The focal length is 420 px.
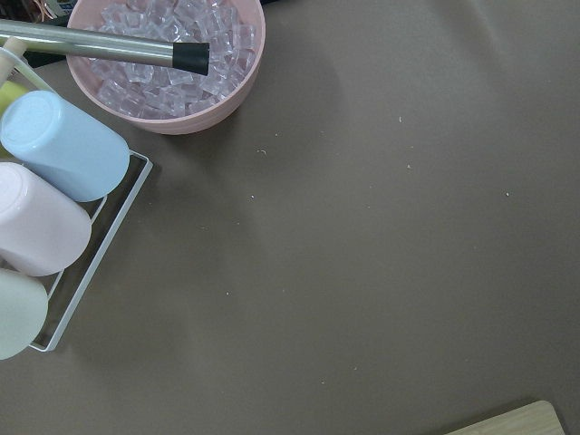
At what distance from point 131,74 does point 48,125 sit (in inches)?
6.06

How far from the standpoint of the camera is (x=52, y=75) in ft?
1.686

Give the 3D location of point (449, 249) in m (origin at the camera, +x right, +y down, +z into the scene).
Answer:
(0.173, 0.032, 0.461)

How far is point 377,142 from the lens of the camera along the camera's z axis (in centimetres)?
49.2

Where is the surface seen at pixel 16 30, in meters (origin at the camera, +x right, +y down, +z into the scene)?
(-0.244, -0.169, 0.372)

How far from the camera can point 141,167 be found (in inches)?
18.97

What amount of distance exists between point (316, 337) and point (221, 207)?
17.6 centimetres

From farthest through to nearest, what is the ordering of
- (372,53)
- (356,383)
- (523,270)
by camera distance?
1. (372,53)
2. (523,270)
3. (356,383)

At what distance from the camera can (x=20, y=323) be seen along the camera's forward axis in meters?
0.339

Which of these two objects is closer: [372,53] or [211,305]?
[211,305]

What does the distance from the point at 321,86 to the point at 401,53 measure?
0.360 ft

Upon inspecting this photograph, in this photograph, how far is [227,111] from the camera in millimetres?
442

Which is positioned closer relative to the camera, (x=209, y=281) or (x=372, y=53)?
(x=209, y=281)

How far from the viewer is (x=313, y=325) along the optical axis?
0.442 metres

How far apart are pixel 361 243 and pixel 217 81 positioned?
0.238 meters

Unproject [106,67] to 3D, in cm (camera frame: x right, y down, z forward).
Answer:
(-19.5, -16.2, 44.7)

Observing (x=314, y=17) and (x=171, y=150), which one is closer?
(x=171, y=150)

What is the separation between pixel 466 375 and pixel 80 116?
436 millimetres

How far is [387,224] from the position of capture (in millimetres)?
468

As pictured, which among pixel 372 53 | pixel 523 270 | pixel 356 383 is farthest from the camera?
pixel 372 53

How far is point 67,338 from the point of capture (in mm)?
439

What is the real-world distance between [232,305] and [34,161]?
0.227 meters

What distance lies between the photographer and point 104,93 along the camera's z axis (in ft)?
1.443
